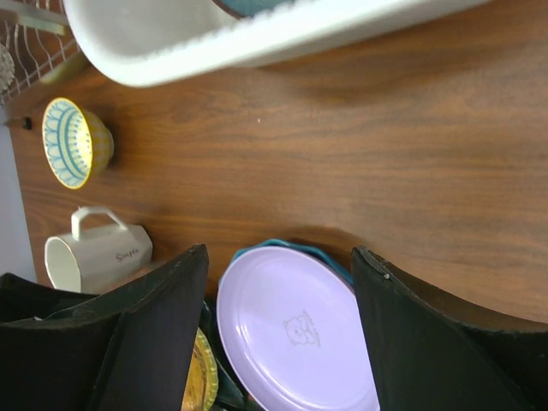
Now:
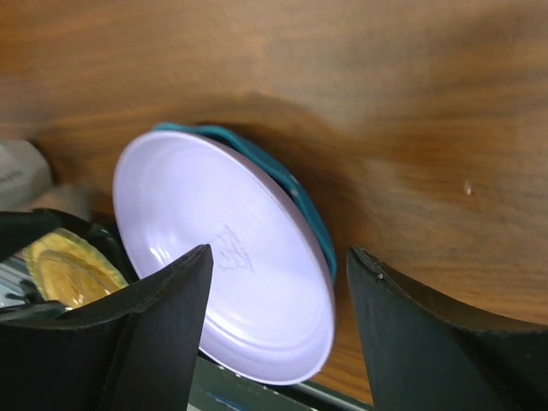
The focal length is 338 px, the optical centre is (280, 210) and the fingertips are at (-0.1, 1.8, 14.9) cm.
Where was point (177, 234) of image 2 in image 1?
[262, 316]
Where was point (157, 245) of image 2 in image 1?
[243, 324]
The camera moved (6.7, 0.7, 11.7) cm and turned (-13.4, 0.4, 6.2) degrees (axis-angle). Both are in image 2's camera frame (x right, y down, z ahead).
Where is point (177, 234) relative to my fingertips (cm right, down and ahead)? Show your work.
Match in image 1: (262, 316)
Lens distortion: small
Corrected for the turn = (262, 316) rotated by (13.4, -0.4, -6.2) degrees = (267, 235)
Shift in x = 267 - 177 = 90 px
Pixels from centre = 267 - 280 = -13 px
Depth = (focal length * move right - pixels from centre * move ahead) / shift = (338 * 6.7 - (-13) * 11.7) / 90 = (2264.6 - (-152.1)) / 90 = 2416.7 / 90 = 26.9 cm
Right of the camera = (x - centre x) * depth / focal length = (177 - 280) * 26.9 / 338 = -8.2 cm
Down from the camera = (y - centre y) * depth / focal length = (234 - 210) * 26.9 / 338 = 1.9 cm
From the fingertips = (right, down, depth) - fingertips = (-8.2, 1.9, 26.9) - (-0.1, 1.8, 14.9) = (-8.1, 0.1, 12.0) cm
Would closing now pinch that exact spot? no
